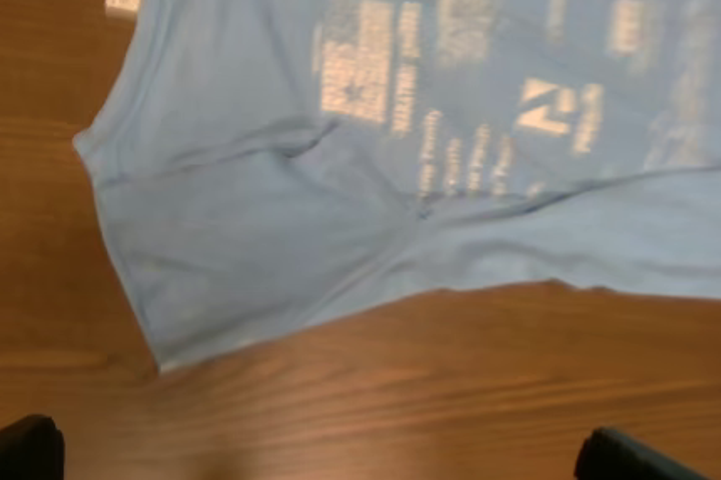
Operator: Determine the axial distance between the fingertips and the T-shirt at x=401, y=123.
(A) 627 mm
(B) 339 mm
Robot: B
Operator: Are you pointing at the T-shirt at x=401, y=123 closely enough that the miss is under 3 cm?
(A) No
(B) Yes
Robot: A
